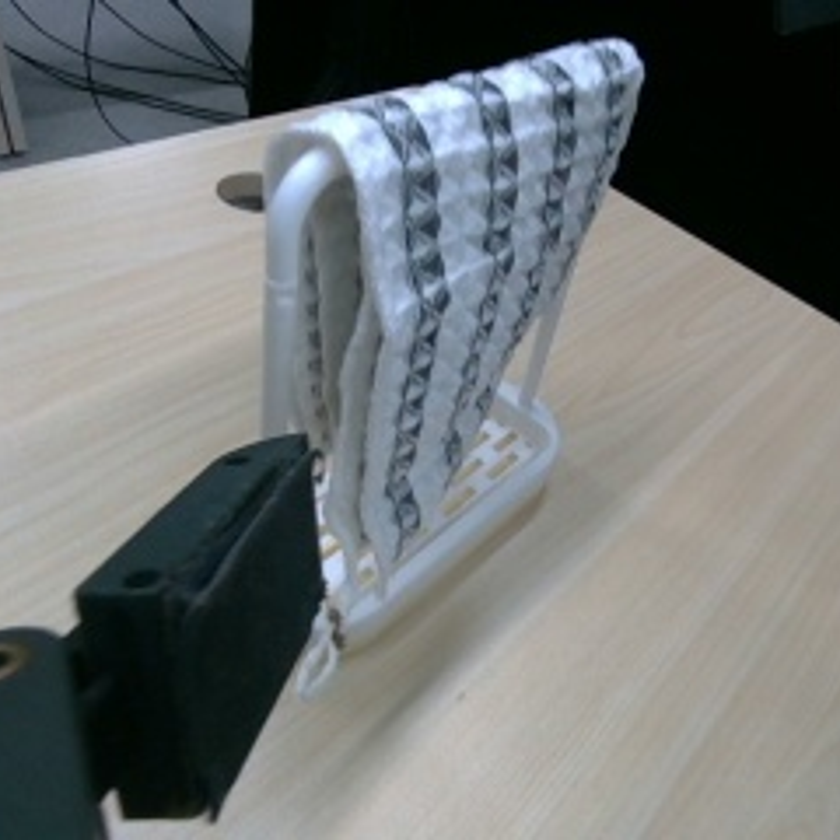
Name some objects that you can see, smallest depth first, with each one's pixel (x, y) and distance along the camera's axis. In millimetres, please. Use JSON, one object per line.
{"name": "white striped towel", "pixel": [467, 201], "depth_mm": 194}
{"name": "white plastic towel rack", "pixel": [512, 456], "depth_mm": 364}

